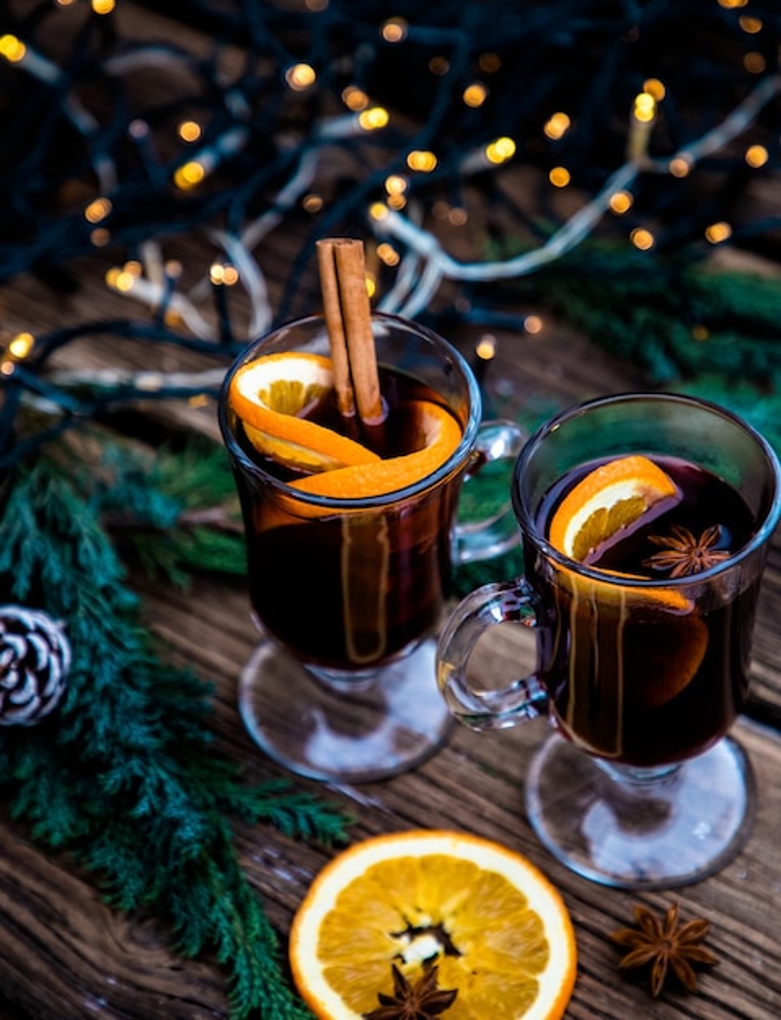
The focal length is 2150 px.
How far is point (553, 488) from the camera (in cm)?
65.5
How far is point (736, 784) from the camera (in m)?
0.692
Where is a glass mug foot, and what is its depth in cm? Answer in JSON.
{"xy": [641, 815], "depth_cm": 68.7}
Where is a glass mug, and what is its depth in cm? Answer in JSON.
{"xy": [359, 574], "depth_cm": 64.7}
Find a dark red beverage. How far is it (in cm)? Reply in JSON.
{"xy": [651, 633], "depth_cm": 60.6}
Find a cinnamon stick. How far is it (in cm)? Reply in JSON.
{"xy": [351, 328], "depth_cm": 64.4}
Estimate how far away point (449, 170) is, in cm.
84.7
